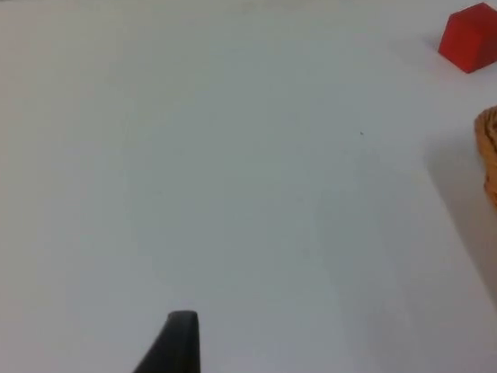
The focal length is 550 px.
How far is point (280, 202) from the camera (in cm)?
50.0
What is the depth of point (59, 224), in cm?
49.1
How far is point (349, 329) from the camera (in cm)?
42.0
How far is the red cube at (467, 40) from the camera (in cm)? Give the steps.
Actual span ≈ 6.8 cm
Opposite edges: (467, 8), (467, 72)
Apparent span = 72 - 8 = 64 px
Depth = focal length · actual span / apparent span = 550 · 6.8 / 64 = 58.4 cm
